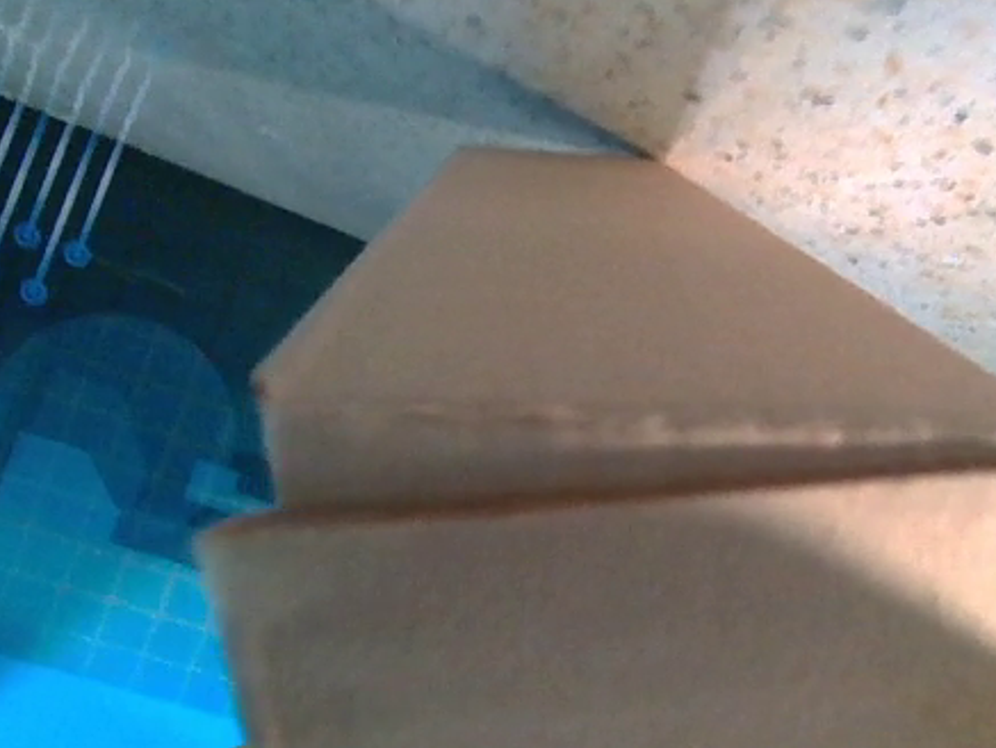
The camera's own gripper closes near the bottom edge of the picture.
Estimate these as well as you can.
Input: How much distance separates the camera from the box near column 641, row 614 in centimeters? Return JSON.
Output: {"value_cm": 4.7}
Input: State the up/down offset of the box from the gripper's pointing line in the tool frame. [centimeters] Return JSON. Positive means down.
Output: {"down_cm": -4.2}
